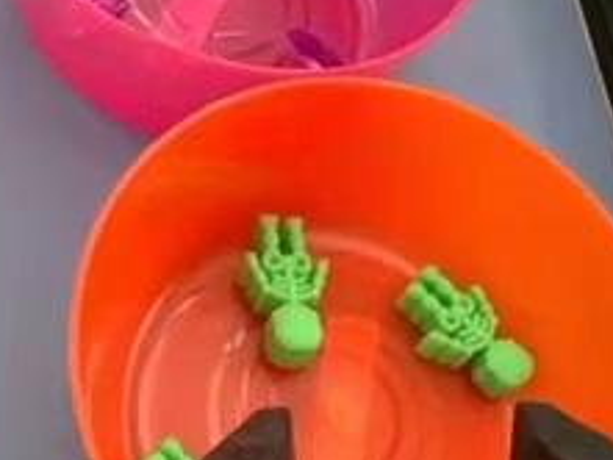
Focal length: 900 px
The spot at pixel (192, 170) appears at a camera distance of 7.0 inches.
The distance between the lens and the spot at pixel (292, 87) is 7.1 inches.
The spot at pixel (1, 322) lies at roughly 7.4 inches from the camera.
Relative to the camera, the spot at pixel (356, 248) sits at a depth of 8.5 inches.
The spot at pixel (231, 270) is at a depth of 7.9 inches.
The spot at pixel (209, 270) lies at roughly 7.8 inches from the camera.
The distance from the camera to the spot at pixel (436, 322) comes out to 8.0 inches.
